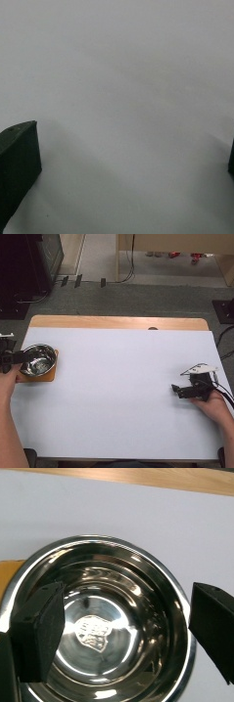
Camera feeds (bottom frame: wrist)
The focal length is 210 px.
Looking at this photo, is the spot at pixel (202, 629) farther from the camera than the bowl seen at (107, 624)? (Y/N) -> N
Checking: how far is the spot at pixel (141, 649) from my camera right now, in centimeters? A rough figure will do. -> Roughly 19 cm
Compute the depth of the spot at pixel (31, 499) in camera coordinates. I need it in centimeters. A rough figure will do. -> Roughly 23 cm
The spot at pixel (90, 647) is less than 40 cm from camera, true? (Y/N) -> Y
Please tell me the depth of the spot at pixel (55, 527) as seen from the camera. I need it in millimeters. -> Roughly 227 mm
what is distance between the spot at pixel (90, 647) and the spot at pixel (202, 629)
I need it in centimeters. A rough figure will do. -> Roughly 11 cm
